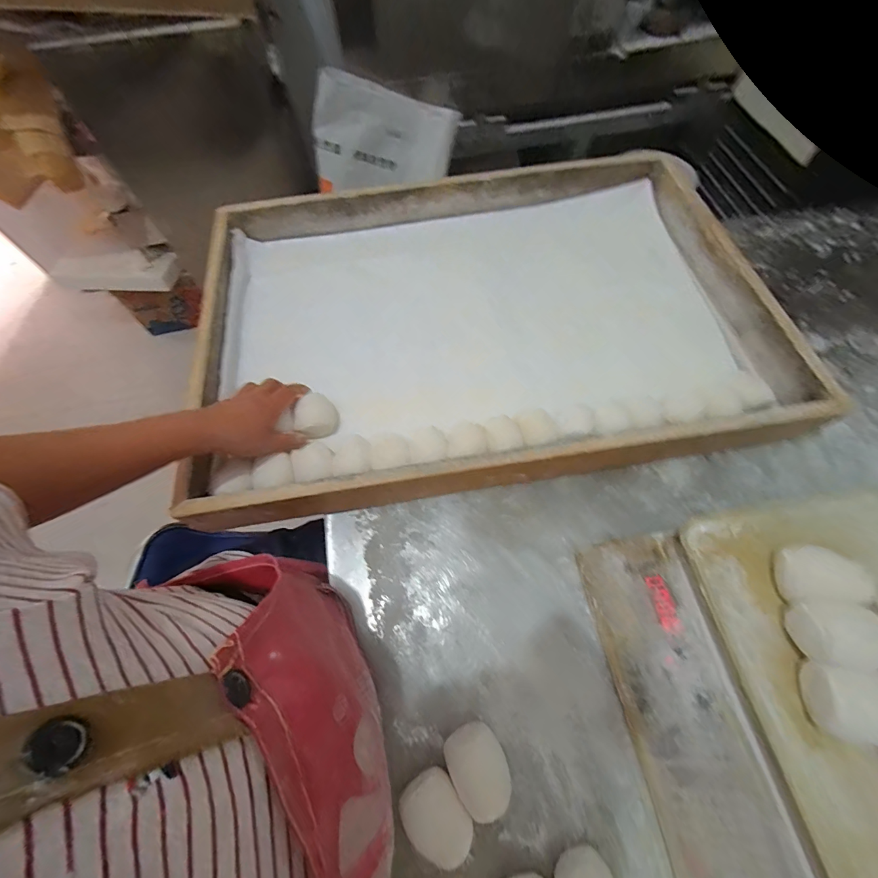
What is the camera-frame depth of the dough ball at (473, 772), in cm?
37.1
